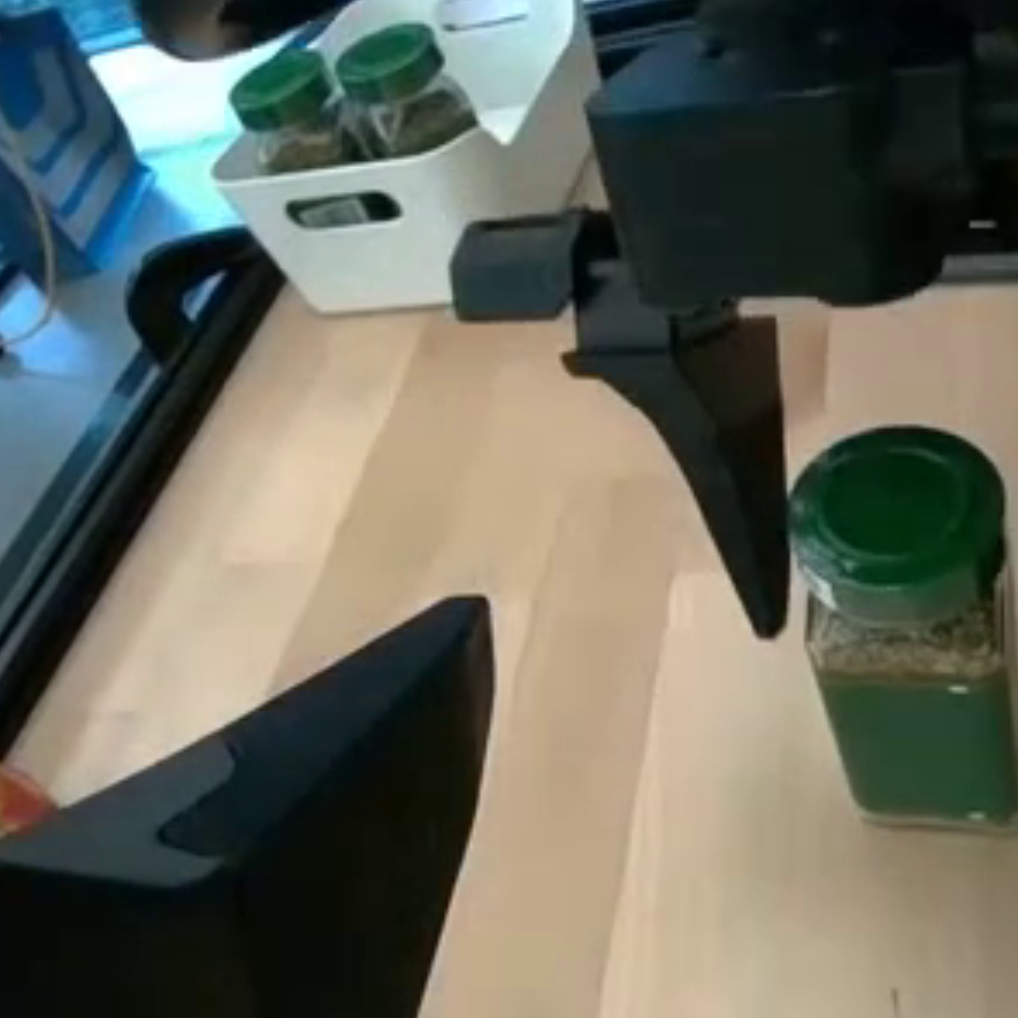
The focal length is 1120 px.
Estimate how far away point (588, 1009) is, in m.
0.283
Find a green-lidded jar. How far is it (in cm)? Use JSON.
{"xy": [898, 495], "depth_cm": 23.0}
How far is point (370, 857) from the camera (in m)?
0.077
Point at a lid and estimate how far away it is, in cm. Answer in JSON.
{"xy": [395, 63], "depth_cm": 46.0}
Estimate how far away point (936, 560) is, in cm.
21.8
